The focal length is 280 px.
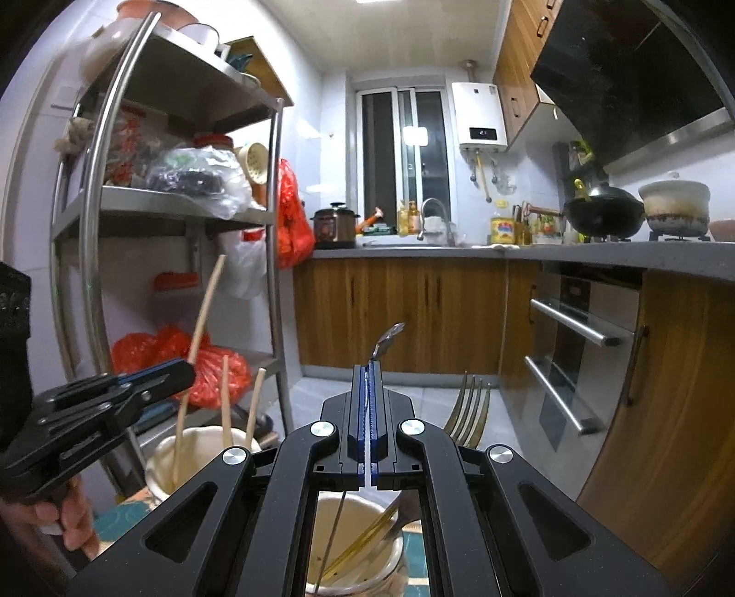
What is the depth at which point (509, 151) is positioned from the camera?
65.09 inches

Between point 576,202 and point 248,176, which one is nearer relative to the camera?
point 576,202

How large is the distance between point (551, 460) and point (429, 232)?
5.132ft

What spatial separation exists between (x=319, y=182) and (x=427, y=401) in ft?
5.384

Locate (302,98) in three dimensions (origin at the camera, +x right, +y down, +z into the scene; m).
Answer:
(-0.452, -1.431, 1.556)

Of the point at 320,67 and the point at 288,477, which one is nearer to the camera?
the point at 288,477

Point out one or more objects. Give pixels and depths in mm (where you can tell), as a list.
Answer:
- thin metal utensil handle (388, 338)
- fork (466, 409)
- steel shelf rack (92, 239)
- oven (579, 349): 564 mm
- teal patterned mat (115, 519)

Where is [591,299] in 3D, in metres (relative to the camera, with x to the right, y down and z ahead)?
(0.526, -0.009, 0.514)

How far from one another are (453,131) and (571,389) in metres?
2.008

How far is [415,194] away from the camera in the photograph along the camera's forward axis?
6.716ft

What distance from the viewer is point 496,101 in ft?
4.874

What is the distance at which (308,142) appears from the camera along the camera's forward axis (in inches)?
67.83

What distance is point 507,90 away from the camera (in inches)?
50.64

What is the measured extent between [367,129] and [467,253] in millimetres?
1453

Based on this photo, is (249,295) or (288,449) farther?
(249,295)

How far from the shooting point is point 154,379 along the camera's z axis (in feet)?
0.414

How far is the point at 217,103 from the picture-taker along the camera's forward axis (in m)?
0.596

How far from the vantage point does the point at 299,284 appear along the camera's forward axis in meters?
1.639
